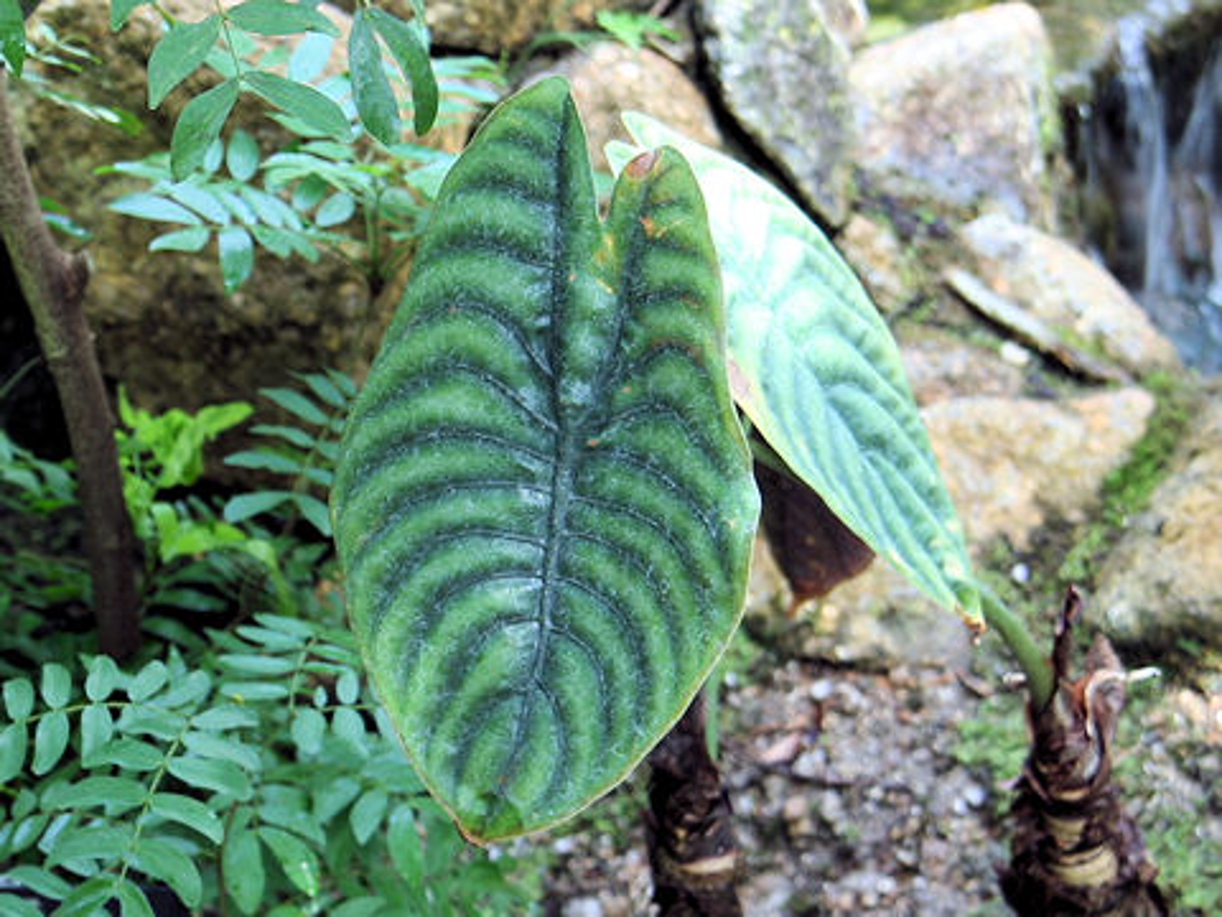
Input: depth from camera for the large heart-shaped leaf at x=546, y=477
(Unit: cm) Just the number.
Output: 71.8
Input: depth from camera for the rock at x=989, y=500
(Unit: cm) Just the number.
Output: 118.8
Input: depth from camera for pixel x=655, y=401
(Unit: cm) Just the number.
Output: 71.4
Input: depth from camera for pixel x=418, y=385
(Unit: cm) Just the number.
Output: 71.4
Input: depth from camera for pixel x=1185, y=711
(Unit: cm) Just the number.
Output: 105.0
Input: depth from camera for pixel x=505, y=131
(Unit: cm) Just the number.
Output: 71.5
